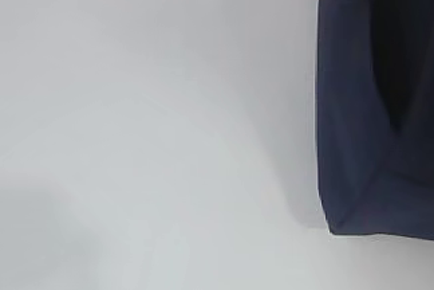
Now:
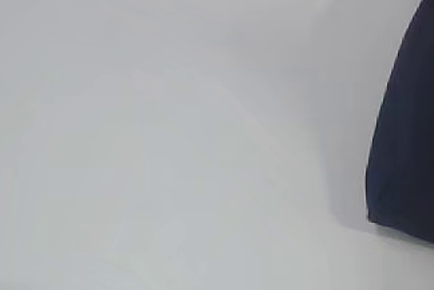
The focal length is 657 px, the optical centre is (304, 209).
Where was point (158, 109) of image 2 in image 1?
[89, 130]
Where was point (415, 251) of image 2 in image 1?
[378, 239]
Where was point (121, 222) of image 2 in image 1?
[98, 270]
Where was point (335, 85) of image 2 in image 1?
[259, 61]
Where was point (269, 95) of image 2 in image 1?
[197, 89]
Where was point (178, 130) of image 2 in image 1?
[118, 152]
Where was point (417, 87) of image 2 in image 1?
[356, 132]
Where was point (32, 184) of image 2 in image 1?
out of view
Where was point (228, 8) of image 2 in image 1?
out of view
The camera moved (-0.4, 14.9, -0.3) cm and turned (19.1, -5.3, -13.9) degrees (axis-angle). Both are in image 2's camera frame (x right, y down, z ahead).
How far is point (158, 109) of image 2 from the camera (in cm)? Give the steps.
Same point in image 1: (89, 130)
Lens distortion: small
With the camera's turn undone = (89, 130) rotated by (-19.1, 5.3, 13.9) degrees = (152, 307)
Parallax in y = 307 − 109 = 198 px
Pixels from centre = 307 − 209 = 98 px
Depth = (focal length × move down − pixels from centre × move ahead) / parallax = (657 × 14.9 − 98 × (-0.3)) / 198 = (9789.3 − (-29.4)) / 198 = 9818.7 / 198 = 49.6 cm
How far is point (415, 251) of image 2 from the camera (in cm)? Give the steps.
Same point in image 1: (378, 239)
Lens distortion: small
With the camera's turn undone = (378, 239) rotated by (-19.1, 5.3, 13.9) degrees = (410, 498)
Parallax in y = 498 − 251 = 247 px
Pixels from centre = 498 − 209 = 289 px
Depth = (focal length × move down − pixels from centre × move ahead) / parallax = (657 × 14.9 − 289 × (-0.3)) / 247 = (9789.3 − (-86.7)) / 247 = 9876 / 247 = 40.0 cm
